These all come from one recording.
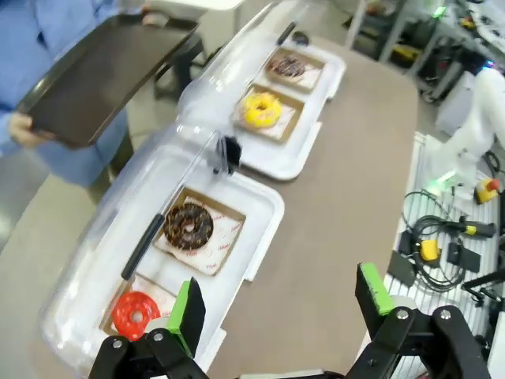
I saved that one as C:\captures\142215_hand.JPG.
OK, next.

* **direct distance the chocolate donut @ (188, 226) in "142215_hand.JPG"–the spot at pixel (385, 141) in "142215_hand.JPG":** 52 centimeters.
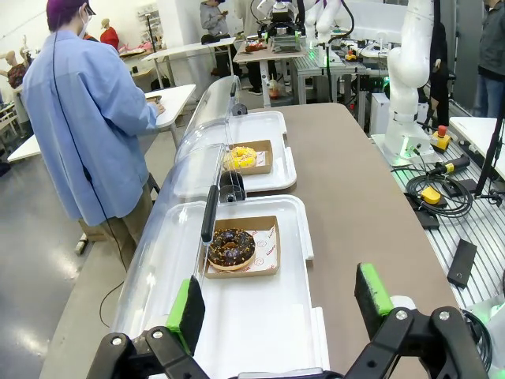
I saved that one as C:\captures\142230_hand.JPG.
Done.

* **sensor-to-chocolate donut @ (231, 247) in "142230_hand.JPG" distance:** 52 centimeters.
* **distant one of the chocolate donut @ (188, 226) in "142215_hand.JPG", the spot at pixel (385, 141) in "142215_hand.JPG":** The spot at pixel (385, 141) in "142215_hand.JPG".
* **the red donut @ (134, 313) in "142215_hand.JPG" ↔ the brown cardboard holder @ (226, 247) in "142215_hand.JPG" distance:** 21 centimeters.
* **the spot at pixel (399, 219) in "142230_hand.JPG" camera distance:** 55 centimeters.
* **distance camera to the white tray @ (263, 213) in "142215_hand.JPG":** 56 centimeters.
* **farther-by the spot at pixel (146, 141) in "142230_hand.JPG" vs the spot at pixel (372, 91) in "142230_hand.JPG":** 46 centimeters.
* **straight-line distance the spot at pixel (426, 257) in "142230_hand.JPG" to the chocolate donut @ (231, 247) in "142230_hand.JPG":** 38 centimeters.
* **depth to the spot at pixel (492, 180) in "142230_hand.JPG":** 78 centimeters.
